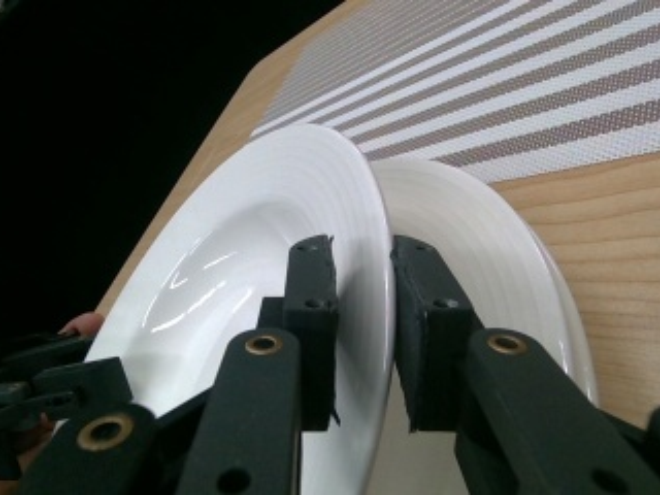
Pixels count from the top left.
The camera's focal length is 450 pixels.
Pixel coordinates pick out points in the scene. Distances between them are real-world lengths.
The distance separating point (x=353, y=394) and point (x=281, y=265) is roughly 4 inches.
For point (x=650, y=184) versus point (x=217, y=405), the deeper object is point (x=650, y=184).
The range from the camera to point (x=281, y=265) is 8 inches.
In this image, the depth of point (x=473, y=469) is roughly 3 inches.
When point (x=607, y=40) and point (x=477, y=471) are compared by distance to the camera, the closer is point (x=477, y=471).
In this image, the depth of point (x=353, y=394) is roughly 3 inches.
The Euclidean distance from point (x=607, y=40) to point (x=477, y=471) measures 8 inches.
